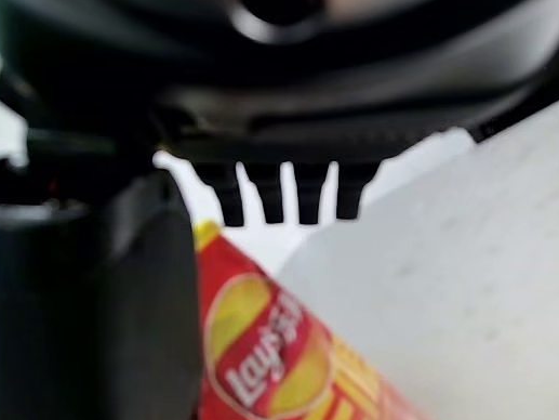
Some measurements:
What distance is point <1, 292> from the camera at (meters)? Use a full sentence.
The estimated depth of point <1, 292> from the camera is 0.05 meters.
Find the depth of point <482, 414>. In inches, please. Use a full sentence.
The range from the camera to point <482, 414> is 8 inches.
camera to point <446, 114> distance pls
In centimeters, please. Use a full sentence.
The distance from the camera to point <446, 114> is 6 centimeters.
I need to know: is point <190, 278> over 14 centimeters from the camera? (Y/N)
N.
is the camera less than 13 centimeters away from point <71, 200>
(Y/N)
Y.
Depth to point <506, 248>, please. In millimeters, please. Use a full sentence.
In camera coordinates, point <506, 248> has a depth of 286 millimeters.
